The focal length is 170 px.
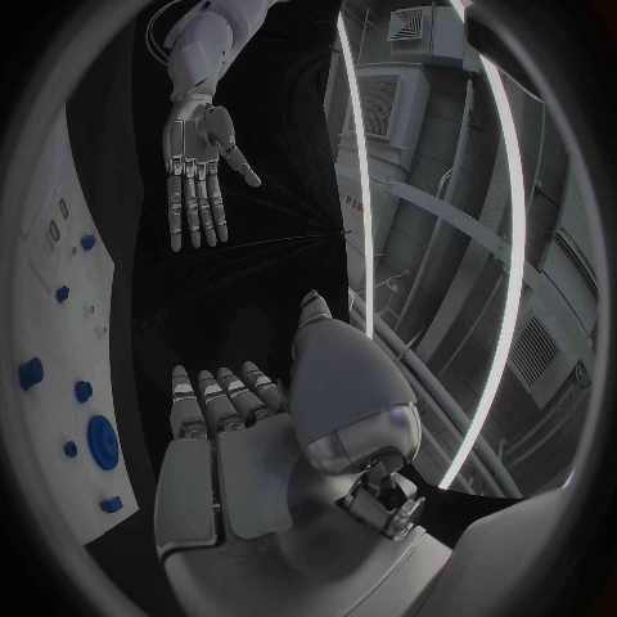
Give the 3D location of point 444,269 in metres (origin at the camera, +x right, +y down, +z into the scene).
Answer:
(1.977, -0.429, 1.935)

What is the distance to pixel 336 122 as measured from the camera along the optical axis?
85.93 inches

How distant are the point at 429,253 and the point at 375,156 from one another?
4.359 ft

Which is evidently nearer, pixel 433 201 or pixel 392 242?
pixel 433 201

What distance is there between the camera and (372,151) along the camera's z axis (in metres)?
2.00

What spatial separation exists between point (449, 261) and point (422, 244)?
440 millimetres

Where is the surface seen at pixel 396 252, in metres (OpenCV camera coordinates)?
(1.480, -0.696, 2.462)

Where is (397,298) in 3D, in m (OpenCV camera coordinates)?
(1.555, -0.113, 2.597)

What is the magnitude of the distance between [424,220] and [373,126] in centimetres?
131.1

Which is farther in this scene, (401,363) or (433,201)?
(401,363)

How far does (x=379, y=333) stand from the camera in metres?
2.44

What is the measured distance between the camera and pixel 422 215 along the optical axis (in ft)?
6.52

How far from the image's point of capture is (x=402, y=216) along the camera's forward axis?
87.69 inches

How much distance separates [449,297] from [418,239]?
2.656 ft

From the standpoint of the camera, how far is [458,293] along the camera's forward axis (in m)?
1.65

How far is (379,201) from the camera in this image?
2.07m

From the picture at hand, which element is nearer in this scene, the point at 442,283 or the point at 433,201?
the point at 433,201

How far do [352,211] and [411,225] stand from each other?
2.975 feet

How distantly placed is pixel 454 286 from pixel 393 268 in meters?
1.01

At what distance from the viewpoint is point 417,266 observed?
7.424 feet

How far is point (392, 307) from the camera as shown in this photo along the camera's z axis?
8.778 feet
